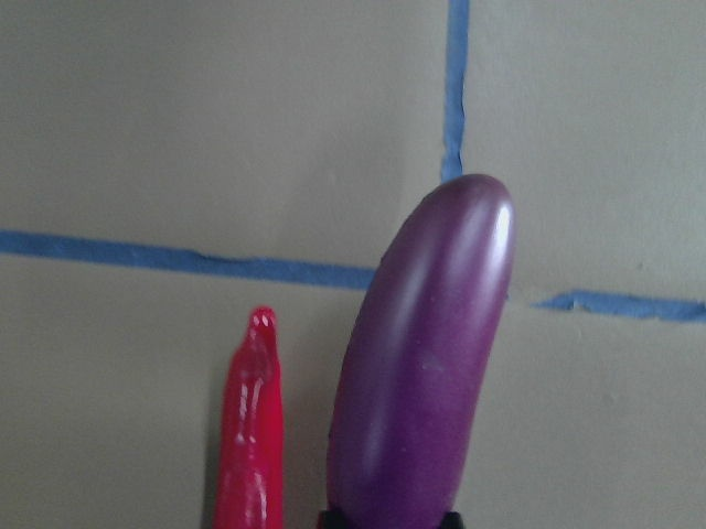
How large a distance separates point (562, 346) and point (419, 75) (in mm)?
141

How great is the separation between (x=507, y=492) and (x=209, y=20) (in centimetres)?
25.0

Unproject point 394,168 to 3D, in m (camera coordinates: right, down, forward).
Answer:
(0.019, -0.045, 0.234)

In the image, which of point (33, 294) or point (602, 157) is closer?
point (33, 294)

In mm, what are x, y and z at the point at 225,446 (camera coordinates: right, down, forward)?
(-49, 69, 198)

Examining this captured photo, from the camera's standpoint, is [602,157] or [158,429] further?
[602,157]

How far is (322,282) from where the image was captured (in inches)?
8.94

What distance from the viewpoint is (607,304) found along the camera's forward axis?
23.8cm

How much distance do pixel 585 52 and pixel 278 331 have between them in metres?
0.20

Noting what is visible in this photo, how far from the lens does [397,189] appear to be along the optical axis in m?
0.23

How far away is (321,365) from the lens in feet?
0.74

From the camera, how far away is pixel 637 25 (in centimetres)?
24.9

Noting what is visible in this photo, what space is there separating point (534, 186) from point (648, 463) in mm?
137

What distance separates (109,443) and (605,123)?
26.5 centimetres

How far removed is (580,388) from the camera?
23.4 centimetres

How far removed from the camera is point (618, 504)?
0.23 metres

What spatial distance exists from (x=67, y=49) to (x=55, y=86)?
0.059 feet

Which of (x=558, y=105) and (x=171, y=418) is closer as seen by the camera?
(x=171, y=418)

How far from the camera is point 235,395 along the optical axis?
0.649 feet

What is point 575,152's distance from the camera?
0.794 ft

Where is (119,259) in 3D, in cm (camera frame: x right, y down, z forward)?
(-10.0, -0.3, 22.0)
